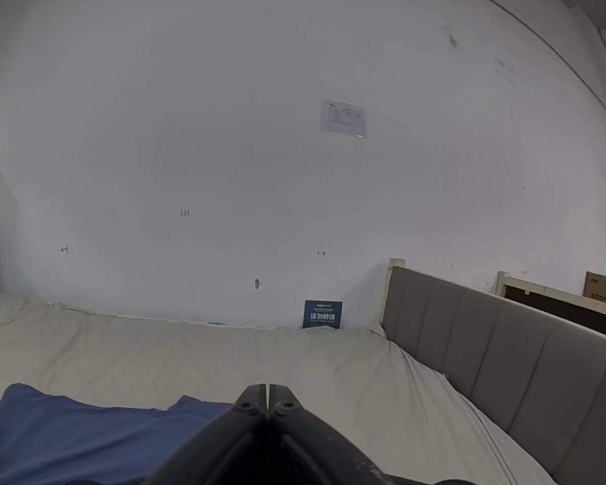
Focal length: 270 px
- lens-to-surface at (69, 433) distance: 29 centimeters
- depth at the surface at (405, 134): 126 centimeters
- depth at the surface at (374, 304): 127 centimeters
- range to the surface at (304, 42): 114 centimeters
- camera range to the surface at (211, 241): 112 centimeters
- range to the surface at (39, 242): 94 centimeters
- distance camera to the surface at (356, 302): 125 centimeters
